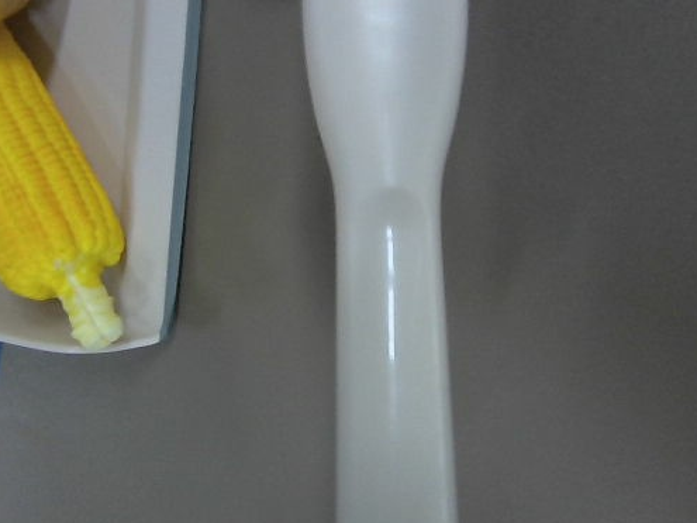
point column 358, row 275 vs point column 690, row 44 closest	point column 358, row 275
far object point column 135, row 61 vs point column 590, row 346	point column 135, row 61
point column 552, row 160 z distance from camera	0.216 m
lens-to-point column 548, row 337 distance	0.220 m
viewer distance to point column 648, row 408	0.210 m
